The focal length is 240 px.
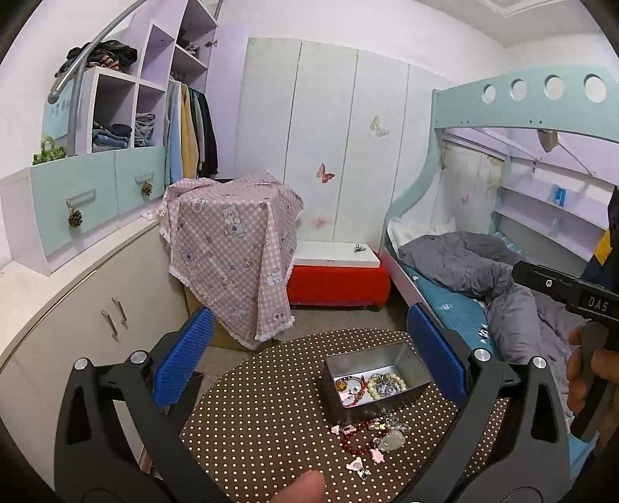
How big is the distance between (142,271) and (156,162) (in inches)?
19.29

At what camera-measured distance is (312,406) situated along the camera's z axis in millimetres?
295

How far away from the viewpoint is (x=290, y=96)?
4.541 feet

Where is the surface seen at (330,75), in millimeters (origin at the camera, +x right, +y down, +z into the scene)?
(131, -1110, 1340)

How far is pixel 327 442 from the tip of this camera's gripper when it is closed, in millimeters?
262

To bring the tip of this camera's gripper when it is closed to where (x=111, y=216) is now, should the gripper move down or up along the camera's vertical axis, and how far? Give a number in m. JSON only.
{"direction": "up", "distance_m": 0.115}

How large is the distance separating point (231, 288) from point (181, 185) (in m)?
0.516

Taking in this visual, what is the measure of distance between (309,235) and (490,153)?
5.691ft

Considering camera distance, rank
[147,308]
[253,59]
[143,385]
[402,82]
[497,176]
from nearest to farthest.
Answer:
1. [143,385]
2. [147,308]
3. [253,59]
4. [402,82]
5. [497,176]

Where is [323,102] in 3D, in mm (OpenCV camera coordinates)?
(83, -914, 1415)

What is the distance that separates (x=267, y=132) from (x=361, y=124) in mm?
637

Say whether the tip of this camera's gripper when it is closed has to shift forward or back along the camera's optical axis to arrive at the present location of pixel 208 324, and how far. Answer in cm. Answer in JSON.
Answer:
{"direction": "back", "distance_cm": 2.7}

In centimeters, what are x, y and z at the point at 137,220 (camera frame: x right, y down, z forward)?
(-69.1, -7.5, 76.7)

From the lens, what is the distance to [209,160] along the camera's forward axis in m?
1.279

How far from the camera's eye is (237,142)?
57.72 inches

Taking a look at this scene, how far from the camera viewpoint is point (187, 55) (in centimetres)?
87.0

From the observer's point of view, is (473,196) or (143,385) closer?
(143,385)

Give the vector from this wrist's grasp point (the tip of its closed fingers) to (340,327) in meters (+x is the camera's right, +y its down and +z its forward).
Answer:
(0.191, 0.531, 1.323)

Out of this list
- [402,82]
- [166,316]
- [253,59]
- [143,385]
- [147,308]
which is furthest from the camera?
[402,82]

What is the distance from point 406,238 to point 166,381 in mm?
1682

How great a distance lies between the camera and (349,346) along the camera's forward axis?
0.424m

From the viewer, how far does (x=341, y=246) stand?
171.3 centimetres

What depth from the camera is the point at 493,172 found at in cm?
162.5

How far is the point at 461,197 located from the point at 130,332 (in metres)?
2.279

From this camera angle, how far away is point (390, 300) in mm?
1764

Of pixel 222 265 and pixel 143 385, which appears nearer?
pixel 143 385

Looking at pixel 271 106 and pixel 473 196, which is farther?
pixel 473 196
